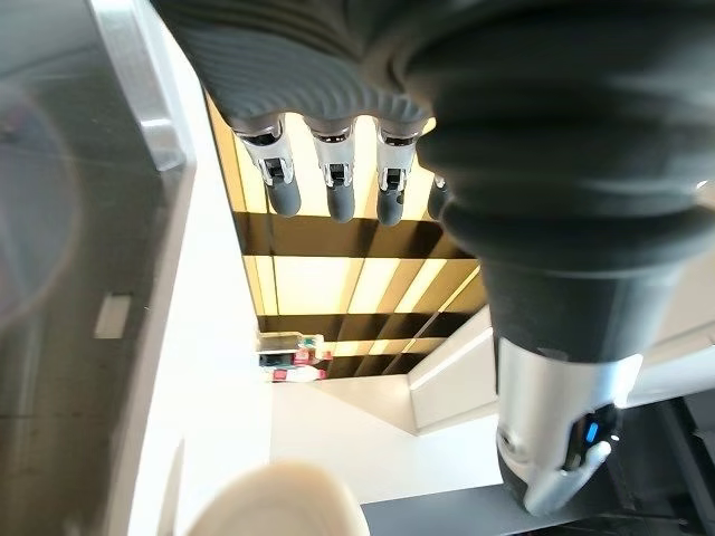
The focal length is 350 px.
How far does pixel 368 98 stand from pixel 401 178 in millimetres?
89

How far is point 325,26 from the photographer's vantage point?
61 millimetres

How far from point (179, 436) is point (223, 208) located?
0.400 meters

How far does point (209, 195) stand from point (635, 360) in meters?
0.523

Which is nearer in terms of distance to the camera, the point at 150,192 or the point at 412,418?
the point at 150,192

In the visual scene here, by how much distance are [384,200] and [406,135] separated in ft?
0.168

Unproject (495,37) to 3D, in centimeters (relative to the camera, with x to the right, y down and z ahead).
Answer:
(1.8, -3.4, 4.7)

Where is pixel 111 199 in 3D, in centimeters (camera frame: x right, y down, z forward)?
(-26.8, -9.4, 37.1)

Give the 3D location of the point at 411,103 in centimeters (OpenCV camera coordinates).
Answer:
(1.1, -4.5, 8.5)

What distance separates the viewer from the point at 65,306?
309mm

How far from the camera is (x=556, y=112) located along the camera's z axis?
0.049 meters

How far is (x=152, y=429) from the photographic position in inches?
10.64

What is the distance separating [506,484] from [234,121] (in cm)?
12.2

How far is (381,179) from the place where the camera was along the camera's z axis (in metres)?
0.173

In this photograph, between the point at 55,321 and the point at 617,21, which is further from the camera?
the point at 55,321

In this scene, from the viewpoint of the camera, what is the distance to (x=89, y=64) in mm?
308

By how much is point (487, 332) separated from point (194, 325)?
94.4 centimetres

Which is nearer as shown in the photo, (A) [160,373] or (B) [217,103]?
(B) [217,103]

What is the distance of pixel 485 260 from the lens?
0.215 ft

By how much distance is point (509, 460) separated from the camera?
8.2cm

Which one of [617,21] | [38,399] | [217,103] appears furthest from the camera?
[38,399]

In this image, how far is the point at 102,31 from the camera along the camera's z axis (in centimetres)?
29.1

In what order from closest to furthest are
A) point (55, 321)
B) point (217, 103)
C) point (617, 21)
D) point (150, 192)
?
point (617, 21) < point (217, 103) < point (55, 321) < point (150, 192)
